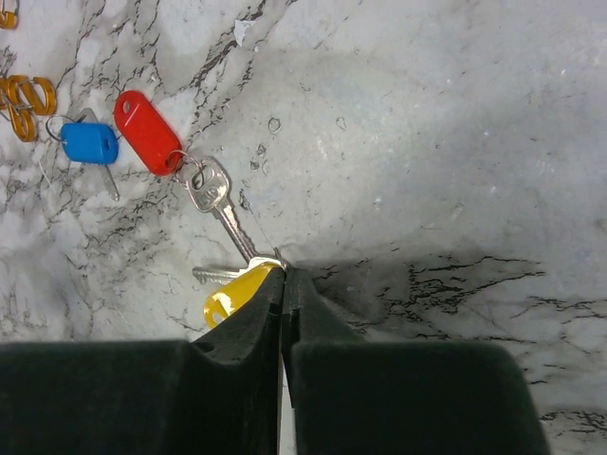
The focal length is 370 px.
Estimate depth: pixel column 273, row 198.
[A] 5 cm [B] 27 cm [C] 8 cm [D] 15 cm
[D] 15 cm
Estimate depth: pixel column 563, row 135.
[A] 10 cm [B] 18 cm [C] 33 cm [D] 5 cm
[A] 10 cm
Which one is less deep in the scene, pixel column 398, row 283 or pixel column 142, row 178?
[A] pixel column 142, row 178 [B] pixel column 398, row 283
[B] pixel column 398, row 283
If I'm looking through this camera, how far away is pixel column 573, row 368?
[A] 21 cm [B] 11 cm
[B] 11 cm
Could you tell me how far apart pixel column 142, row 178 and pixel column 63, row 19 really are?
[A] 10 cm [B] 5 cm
[A] 10 cm
